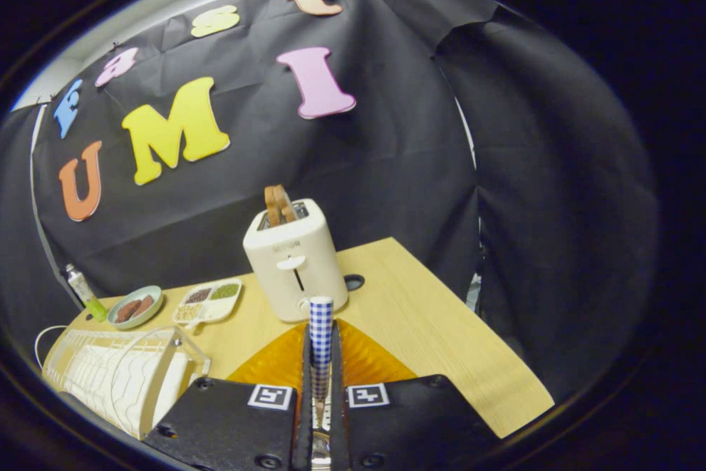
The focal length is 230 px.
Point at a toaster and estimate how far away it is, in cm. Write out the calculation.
Location: (288, 248)
Opposite edges: (254, 274), (335, 249)
Apparent size = sqrt((335 - 254)**2 + (274 - 249)**2) = 85 px
True size ~ 12.0 cm
Depth = focal length * true size / apparent size = 230 * 12.0 / 85 = 32.5 cm
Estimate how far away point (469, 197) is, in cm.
64.4
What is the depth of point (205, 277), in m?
0.644
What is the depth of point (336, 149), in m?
0.584
